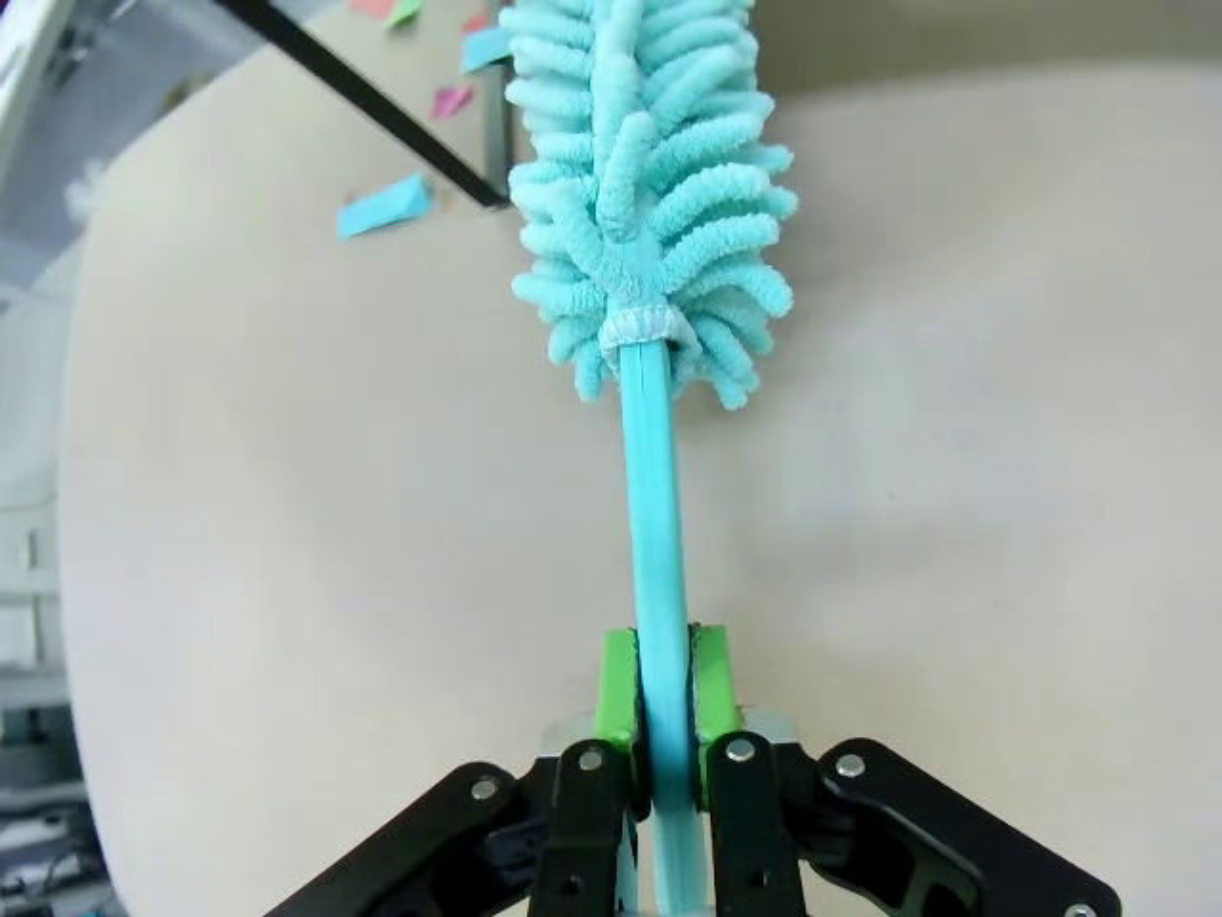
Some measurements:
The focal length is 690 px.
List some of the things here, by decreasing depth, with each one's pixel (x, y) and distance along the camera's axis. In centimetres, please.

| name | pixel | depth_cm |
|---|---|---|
| pink paper scrap | [449, 102] | 29.4 |
| blue paper scrap | [482, 48] | 28.7 |
| blue paper scrap | [411, 197] | 28.7 |
| black metal bar | [398, 121] | 20.2 |

